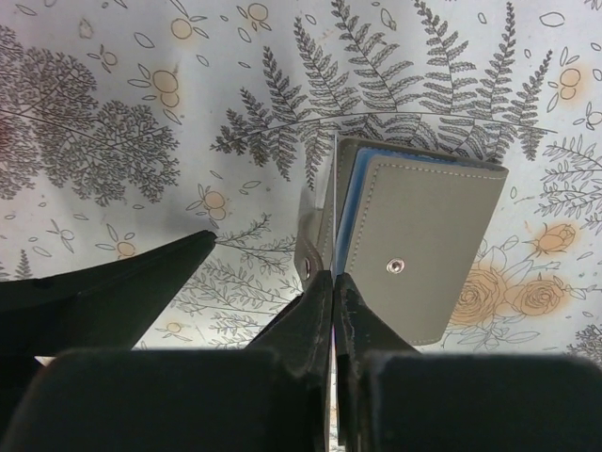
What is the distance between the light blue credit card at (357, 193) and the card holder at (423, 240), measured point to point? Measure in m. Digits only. 0.042
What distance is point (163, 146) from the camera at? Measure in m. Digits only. 0.203
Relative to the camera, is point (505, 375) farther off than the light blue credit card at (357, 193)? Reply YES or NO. NO
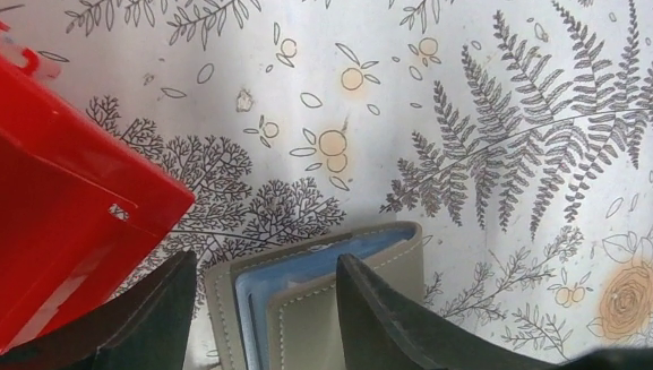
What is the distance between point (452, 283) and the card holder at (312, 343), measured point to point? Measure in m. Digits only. 0.083
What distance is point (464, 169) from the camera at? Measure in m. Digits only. 0.208
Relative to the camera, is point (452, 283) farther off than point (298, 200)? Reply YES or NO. YES
